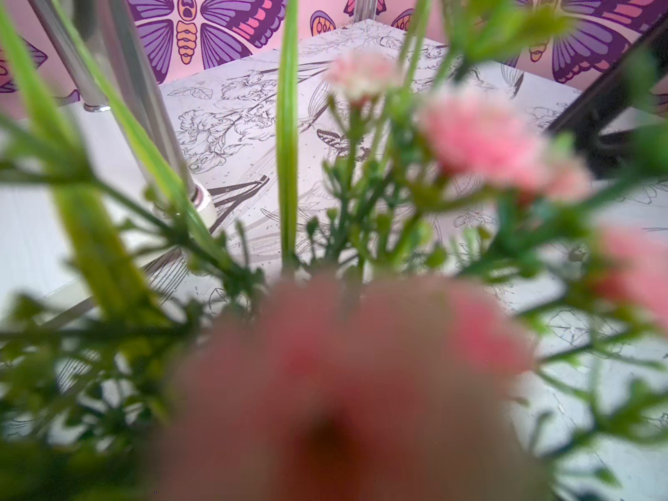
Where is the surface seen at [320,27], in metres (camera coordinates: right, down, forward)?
(-0.031, -0.439, 0.582)

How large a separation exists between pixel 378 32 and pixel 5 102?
0.610m

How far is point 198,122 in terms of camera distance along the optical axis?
0.339m

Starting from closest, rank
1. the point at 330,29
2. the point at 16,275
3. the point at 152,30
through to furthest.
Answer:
the point at 16,275 < the point at 152,30 < the point at 330,29

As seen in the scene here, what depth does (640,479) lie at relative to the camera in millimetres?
166

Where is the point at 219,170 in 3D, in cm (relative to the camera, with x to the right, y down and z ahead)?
(-12.2, -7.9, 28.6)

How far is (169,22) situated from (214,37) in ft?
0.233

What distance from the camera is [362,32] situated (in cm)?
56.2

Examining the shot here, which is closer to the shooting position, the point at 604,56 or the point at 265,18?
the point at 604,56

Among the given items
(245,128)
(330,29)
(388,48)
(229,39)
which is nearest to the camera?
(245,128)

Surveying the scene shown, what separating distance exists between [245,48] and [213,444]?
59.4 cm

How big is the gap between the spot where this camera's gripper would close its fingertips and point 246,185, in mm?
227

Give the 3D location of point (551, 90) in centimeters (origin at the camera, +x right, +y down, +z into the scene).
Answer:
(31.8, -22.2, 44.2)

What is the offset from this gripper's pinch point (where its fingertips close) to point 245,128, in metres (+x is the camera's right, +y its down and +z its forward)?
(-0.102, -0.191, 0.242)

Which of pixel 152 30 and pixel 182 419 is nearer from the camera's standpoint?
pixel 182 419

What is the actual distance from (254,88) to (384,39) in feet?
0.973

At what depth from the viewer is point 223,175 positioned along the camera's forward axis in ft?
0.925

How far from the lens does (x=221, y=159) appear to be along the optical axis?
0.976 feet

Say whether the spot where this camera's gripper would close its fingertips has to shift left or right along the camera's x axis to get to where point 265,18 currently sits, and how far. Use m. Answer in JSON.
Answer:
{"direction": "left", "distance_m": 0.116}

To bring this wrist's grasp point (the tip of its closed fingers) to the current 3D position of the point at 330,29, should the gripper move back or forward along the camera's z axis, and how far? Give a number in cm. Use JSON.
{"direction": "forward", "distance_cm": 50.9}

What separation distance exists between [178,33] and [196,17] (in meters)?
0.038

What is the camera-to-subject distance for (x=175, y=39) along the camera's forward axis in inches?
16.12

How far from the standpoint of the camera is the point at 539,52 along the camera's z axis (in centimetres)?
47.3

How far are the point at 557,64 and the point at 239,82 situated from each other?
0.490m

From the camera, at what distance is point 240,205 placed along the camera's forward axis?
260 mm

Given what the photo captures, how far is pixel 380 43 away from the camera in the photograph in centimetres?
53.3

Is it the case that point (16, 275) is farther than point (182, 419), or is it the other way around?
point (16, 275)
